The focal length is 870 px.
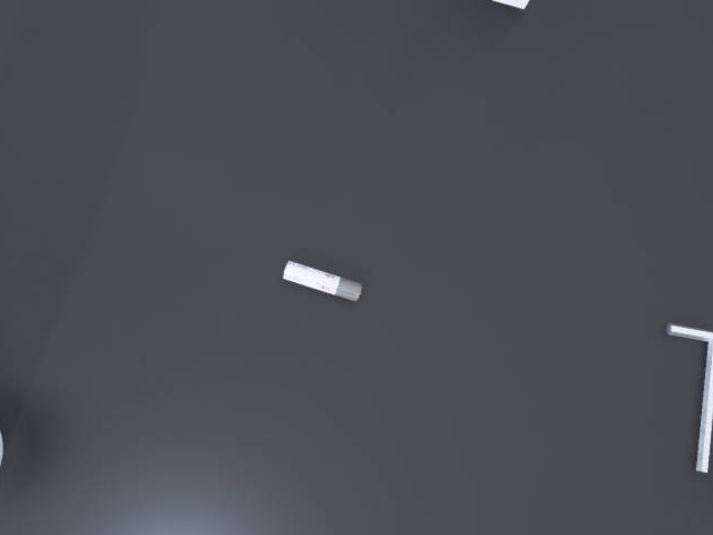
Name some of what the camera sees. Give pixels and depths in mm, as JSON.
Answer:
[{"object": "battery", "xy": [322, 281], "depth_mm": 486}, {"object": "hex key", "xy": [709, 386], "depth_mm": 501}]

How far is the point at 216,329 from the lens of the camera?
487 mm

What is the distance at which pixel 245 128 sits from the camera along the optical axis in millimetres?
508

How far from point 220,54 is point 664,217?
0.281 m

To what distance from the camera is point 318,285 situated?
48.7 centimetres

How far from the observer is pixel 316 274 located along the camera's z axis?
48.7 cm

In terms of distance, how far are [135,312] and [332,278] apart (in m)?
0.113

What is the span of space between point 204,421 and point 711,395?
286 mm

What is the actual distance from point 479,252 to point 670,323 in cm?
11.6

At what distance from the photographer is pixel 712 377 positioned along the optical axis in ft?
1.647

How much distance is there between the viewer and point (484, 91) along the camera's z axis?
1.723ft

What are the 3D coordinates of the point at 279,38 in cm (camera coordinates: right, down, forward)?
(-4.7, -13.7, 51.9)

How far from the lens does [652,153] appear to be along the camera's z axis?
0.528 m

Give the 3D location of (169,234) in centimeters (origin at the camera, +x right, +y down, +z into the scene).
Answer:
(-10.7, -1.9, 49.3)

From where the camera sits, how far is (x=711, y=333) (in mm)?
506
